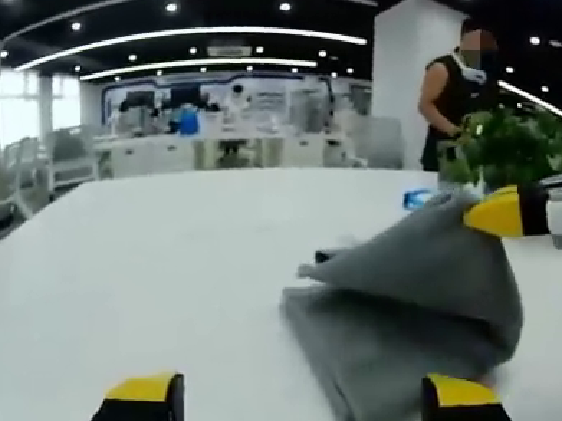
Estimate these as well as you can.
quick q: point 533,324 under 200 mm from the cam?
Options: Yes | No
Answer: No
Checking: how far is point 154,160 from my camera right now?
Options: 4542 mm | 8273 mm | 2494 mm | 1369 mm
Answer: 2494 mm
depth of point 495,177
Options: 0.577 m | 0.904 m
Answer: 0.577 m
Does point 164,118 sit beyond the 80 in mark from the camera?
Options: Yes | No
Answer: Yes
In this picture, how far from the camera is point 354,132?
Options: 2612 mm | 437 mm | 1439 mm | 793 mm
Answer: 2612 mm
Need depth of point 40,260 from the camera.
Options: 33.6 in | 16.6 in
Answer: 16.6 in
